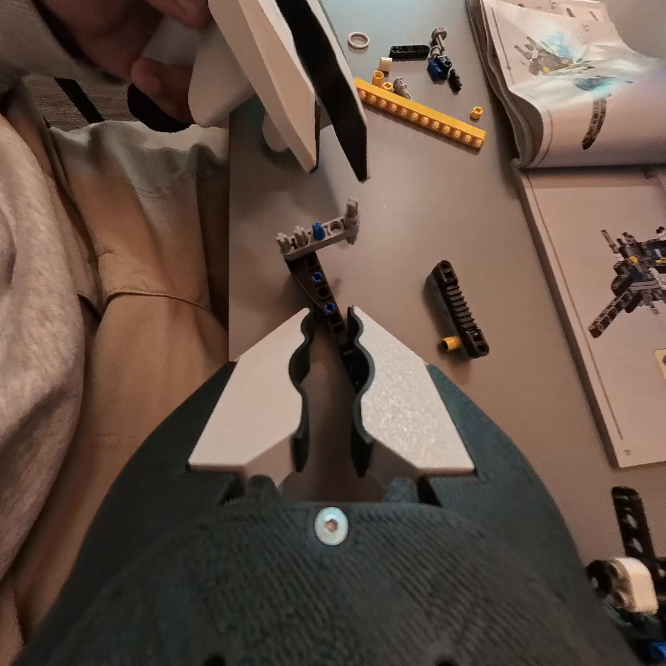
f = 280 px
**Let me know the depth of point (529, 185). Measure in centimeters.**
18.8 cm

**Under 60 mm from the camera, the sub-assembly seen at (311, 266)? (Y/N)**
N

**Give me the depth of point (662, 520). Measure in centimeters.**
14.2 cm

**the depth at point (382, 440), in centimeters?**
6.9 cm

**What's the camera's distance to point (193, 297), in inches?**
7.6 in

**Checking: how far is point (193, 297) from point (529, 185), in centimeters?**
24.0 cm

